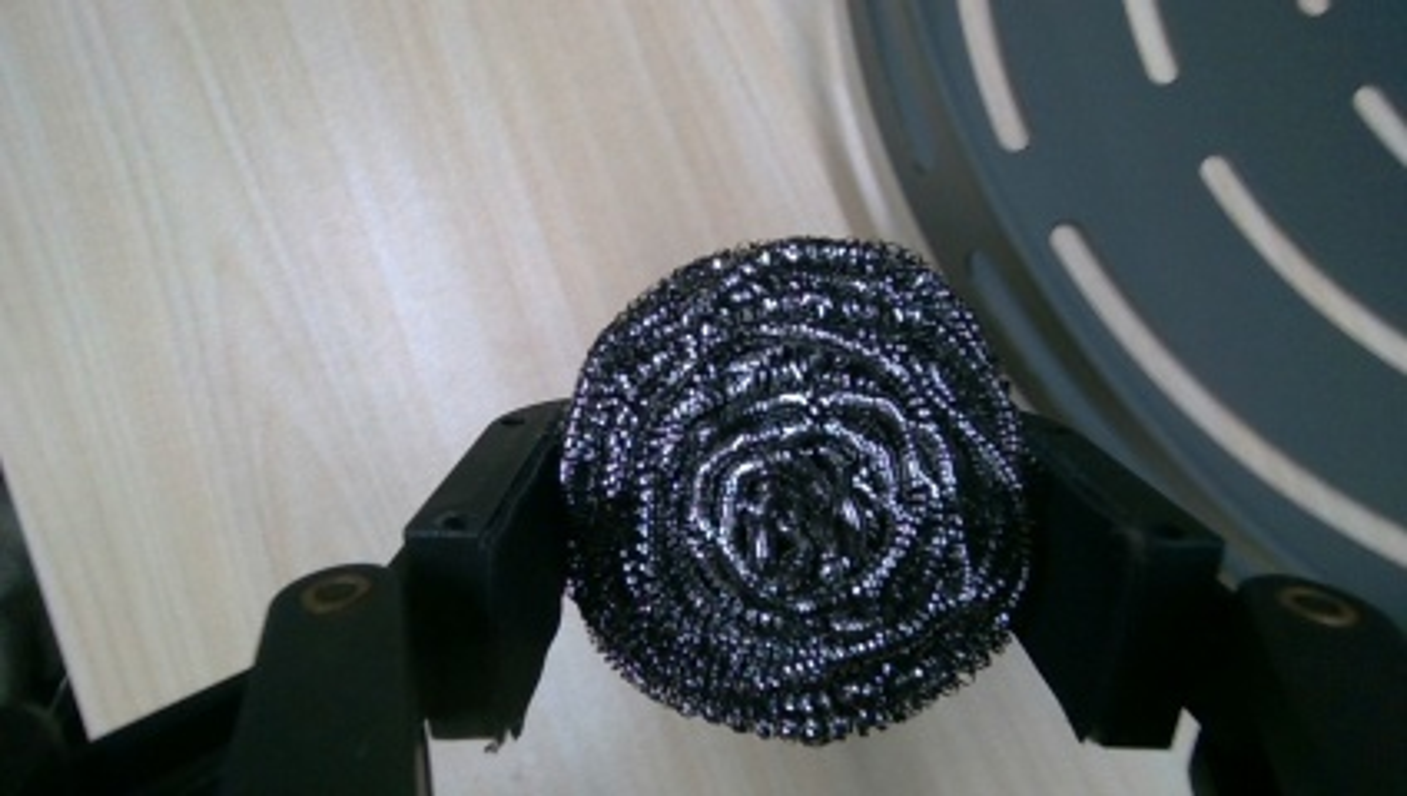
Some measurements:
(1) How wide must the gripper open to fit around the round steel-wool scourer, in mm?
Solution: Best guess: 50mm.
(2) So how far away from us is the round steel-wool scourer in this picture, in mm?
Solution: 76mm, roughly.
